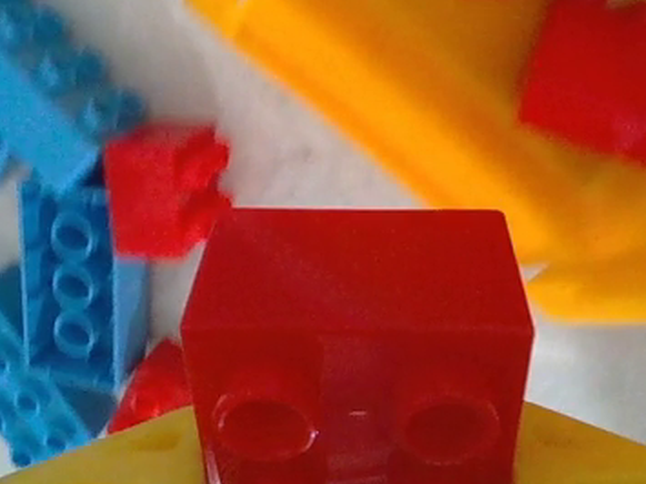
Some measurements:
- true width of the red studded plastic brick at (164, 168): 3.1 cm
- the red studded plastic brick at (164, 168) camera range: 18.5 cm
- the red lego at (359, 341) depth (from camera): 6.5 cm
- line length the red lego at (359, 341) to the red studded plastic brick at (164, 168): 13.1 cm
